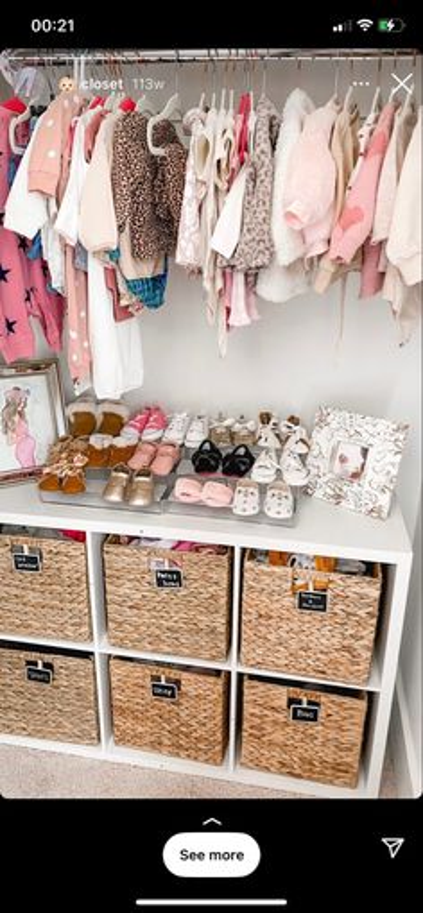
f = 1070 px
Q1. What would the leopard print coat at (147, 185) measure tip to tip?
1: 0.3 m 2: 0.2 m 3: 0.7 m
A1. 1

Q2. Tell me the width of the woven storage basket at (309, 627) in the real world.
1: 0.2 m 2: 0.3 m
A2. 2

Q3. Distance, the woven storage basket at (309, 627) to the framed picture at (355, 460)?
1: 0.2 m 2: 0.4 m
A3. 2

